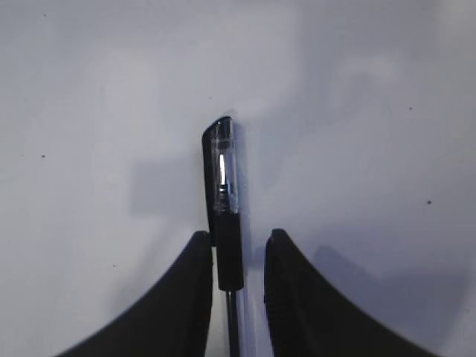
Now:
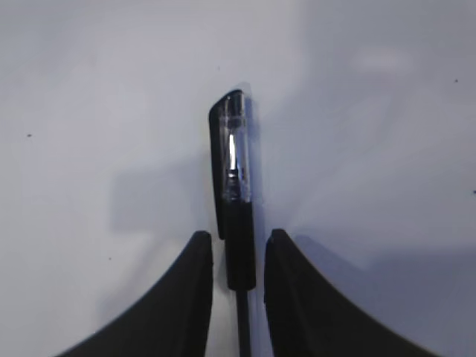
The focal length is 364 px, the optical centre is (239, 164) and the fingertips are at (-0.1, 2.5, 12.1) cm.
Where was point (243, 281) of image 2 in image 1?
[232, 283]
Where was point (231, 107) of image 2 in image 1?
[221, 131]
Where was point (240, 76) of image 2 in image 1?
[229, 103]
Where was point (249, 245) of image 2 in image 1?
[237, 250]
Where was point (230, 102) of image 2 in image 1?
[220, 126]
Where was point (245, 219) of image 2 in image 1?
[233, 227]
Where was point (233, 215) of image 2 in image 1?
[223, 224]
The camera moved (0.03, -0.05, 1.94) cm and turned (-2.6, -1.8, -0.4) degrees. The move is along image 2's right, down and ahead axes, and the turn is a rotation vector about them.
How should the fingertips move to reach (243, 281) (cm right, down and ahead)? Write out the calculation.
In image 1: (232, 283)
Lens distortion: small
With the camera's turn undone = (232, 283) rotated by (2.6, 1.8, 0.4) degrees = (243, 265)
Disparity in y = 265 - 281 = -16 px
Pixels from centre = 265 - 164 = 101 px
Depth = (focal length * move down - pixels from centre * move ahead) / disparity = (364 * (-0.05) - 101 * 1.94) / (-16) = (-18.2 - 195.94) / (-16) = -214.14 / (-16) = 13.4 cm
Right of the camera = (x - centre x) * depth / focal length = (243 - 239) * 13.4 / 364 = 0.1 cm
Down from the camera = (y - centre y) * depth / focal length = (281 - 164) * 13.4 / 364 = 4.3 cm
Offset = (right, down, depth) - fingertips = (0.1, 4.3, 13.4) - (-0.1, 2.5, 12.1) = (0.2, 1.8, 1.3) cm
Between the fingers? no
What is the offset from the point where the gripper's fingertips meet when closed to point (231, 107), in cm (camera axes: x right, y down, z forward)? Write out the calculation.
In image 1: (221, 131)
Lens distortion: small
With the camera's turn undone = (221, 131) rotated by (2.6, 1.8, 0.4) degrees = (233, 114)
Disparity in y = 114 - 107 = 7 px, too small to triangulate
Depth by eye ~ 12.4 cm
Right of the camera = (x - centre x) * depth / focal length = (231 - 239) * 12.4 / 364 = -0.3 cm
Down from the camera = (y - centre y) * depth / focal length = (107 - 164) * 12.4 / 364 = -1.9 cm
Offset = (right, down, depth) - fingertips = (-0.3, -1.9, 12.4) - (-0.1, 2.5, 12.1) = (-0.2, -4.4, 0.3) cm
Between the fingers? no
